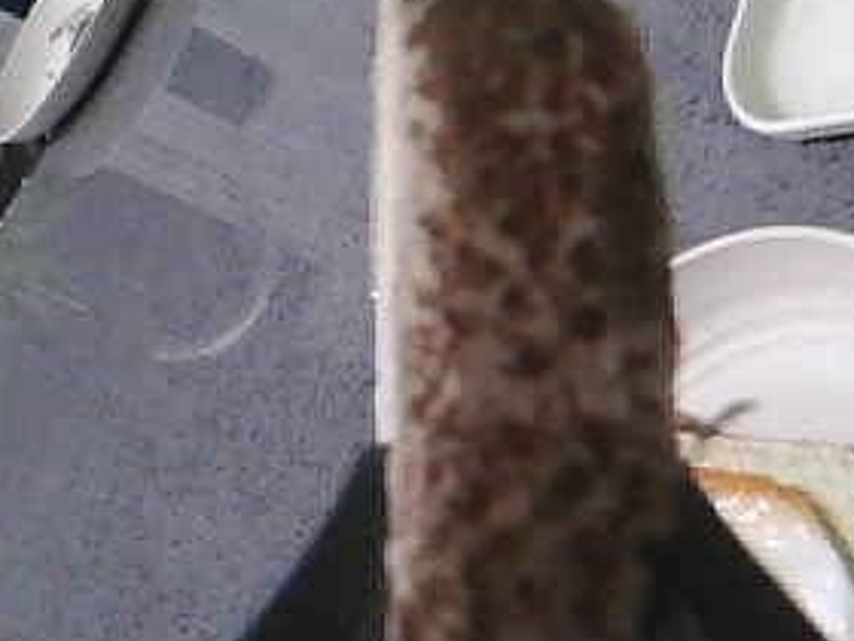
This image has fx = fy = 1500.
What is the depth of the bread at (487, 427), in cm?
9.3
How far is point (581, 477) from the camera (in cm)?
8.9
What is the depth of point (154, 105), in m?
0.939
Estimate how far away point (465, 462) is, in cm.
8.8
